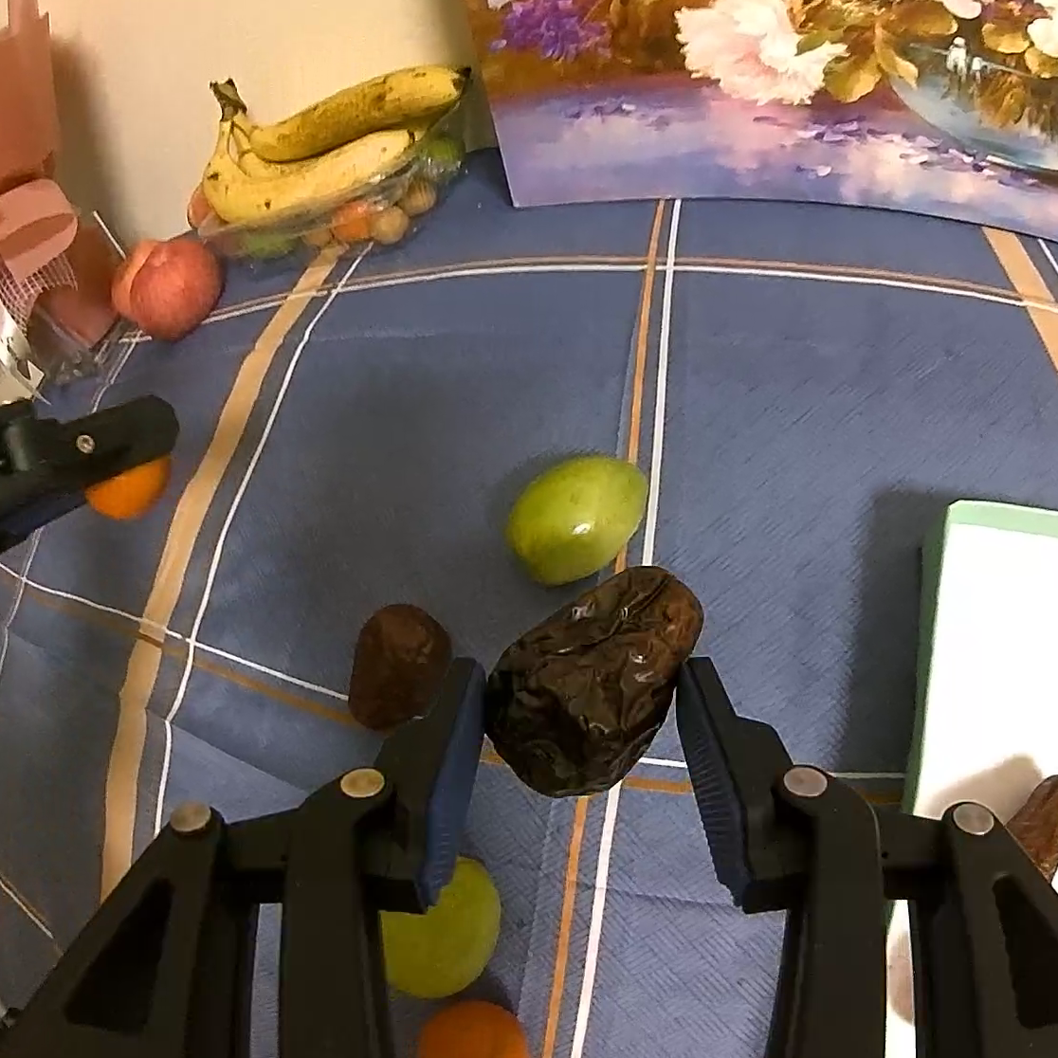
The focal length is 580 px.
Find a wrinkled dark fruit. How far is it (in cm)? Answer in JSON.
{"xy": [580, 692], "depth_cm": 10.4}
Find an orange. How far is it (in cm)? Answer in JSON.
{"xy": [128, 495], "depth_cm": 13.2}
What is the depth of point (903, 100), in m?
0.21
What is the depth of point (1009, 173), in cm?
21.8
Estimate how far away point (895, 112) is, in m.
0.22
